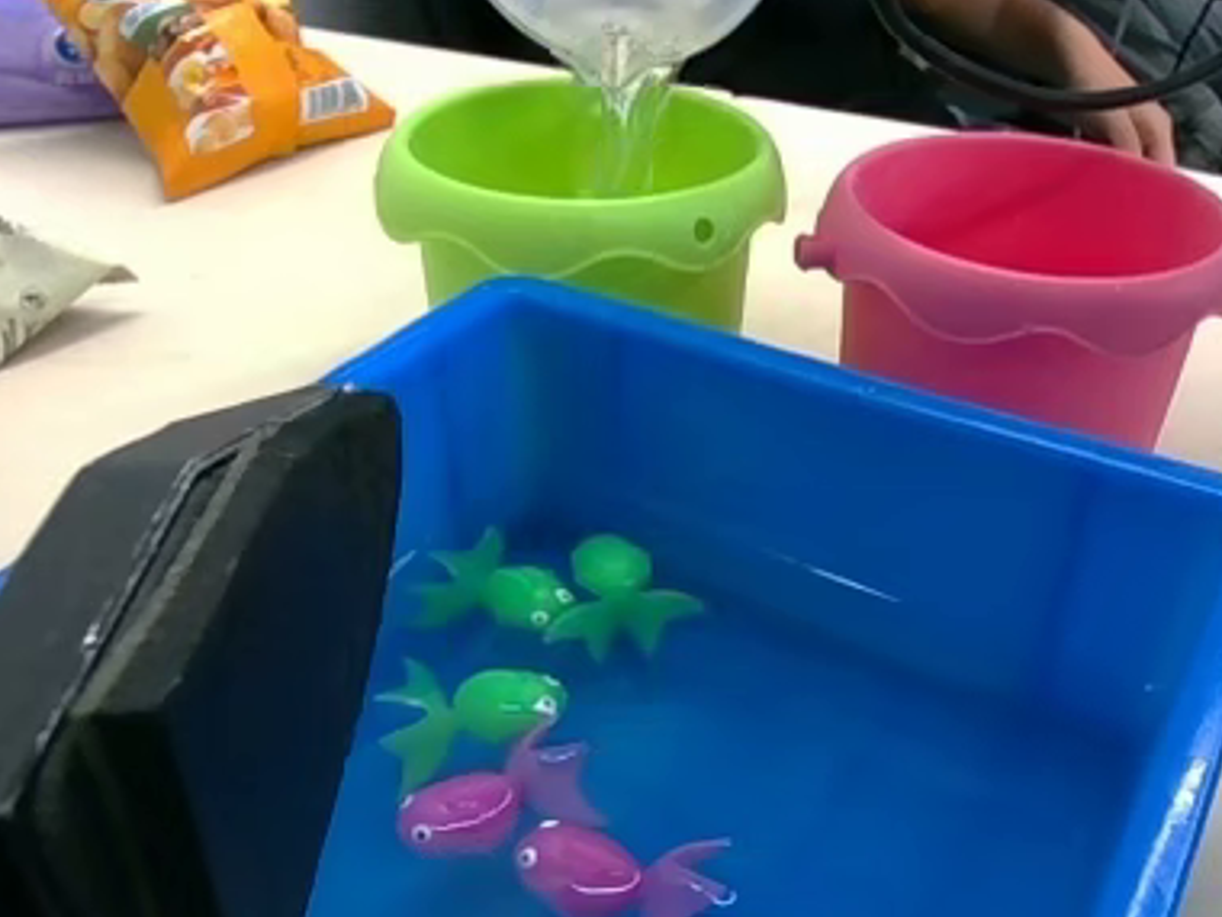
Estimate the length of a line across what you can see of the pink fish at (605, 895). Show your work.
Physical size ≈ 3.5 cm
Edge pixels: (524, 884), (712, 910)
Size in the image = √((712 − 524)² + (910 − 884)²) = 190 px
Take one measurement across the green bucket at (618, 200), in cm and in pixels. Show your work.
Physical size ≈ 11.0 cm
Edge pixels: (377, 180), (780, 215)
Size in the image = √((780 − 377)² + (215 − 180)²) = 405 px
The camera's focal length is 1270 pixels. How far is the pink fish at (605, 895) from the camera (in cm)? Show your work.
Depth = focal length × physical size / size in the image = 1270 × 3.5 / 190 = 23.4 cm
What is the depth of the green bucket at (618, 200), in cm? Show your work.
Depth = focal length × physical size / size in the image = 1270 × 11.0 / 405 = 34.5 cm
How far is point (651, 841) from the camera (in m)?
0.255
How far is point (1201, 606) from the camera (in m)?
0.255
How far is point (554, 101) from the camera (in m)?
0.407
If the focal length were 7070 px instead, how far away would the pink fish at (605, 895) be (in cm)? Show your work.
Depth = focal length × physical size / size in the image = 7070 × 3.5 / 190 = 130.2 cm
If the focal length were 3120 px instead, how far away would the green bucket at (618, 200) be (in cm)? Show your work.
Depth = focal length × physical size / size in the image = 3120 × 11.0 / 405 = 84.7 cm
